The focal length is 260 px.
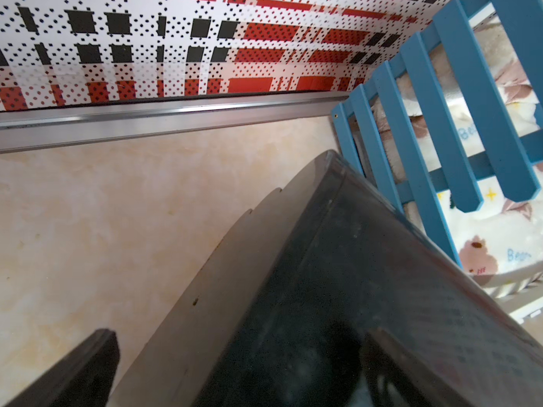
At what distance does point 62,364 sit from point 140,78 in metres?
0.297

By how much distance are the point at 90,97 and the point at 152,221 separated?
0.512 feet

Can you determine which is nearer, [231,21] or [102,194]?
[102,194]

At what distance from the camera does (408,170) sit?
11.91 inches

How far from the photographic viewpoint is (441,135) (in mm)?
271

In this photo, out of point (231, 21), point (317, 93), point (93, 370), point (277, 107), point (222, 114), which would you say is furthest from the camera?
point (317, 93)

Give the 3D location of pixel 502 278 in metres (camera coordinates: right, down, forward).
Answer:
(0.263, 0.081, 0.343)

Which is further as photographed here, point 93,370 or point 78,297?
point 78,297

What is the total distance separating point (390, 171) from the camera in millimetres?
325

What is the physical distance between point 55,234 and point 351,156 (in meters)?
0.349

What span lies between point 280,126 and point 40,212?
28.4cm

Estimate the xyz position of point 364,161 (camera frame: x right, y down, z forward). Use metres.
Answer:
(0.116, -0.051, 0.355)

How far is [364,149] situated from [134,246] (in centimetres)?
29.3

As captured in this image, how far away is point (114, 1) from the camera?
0.668ft

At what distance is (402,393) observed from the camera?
0.079 metres

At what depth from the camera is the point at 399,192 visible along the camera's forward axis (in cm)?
31.9

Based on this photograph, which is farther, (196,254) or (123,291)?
(196,254)

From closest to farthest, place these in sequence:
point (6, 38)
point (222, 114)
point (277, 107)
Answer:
point (6, 38) < point (222, 114) < point (277, 107)

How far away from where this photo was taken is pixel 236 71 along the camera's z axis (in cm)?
34.0

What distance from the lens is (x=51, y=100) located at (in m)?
0.249

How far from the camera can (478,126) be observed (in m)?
0.244

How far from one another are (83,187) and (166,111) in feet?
0.432

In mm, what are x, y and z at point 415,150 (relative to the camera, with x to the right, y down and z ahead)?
(147, -52, 294)
